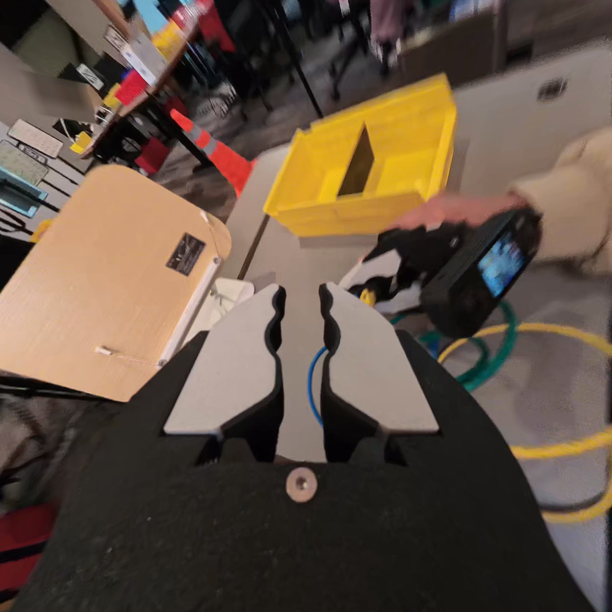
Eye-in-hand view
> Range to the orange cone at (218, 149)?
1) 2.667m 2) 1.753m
2)
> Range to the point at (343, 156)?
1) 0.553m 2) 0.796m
1)
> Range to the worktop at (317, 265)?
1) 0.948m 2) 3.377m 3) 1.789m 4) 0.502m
4)
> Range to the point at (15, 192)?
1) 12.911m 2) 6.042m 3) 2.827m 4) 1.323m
4)
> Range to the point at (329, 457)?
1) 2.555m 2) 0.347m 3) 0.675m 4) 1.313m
2)
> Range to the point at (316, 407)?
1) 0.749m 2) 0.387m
2)
